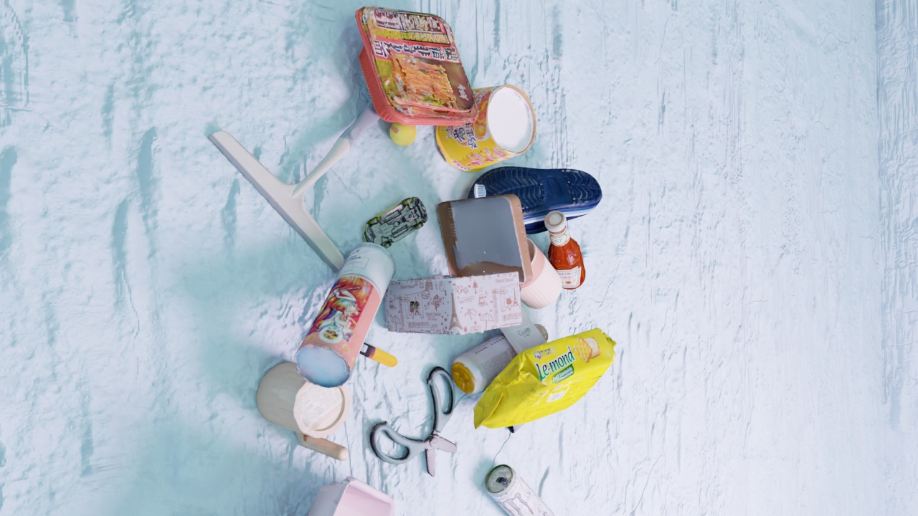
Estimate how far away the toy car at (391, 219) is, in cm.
97.4
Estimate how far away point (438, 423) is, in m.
1.001
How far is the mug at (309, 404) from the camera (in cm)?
84.3
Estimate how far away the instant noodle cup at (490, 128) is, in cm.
104.3
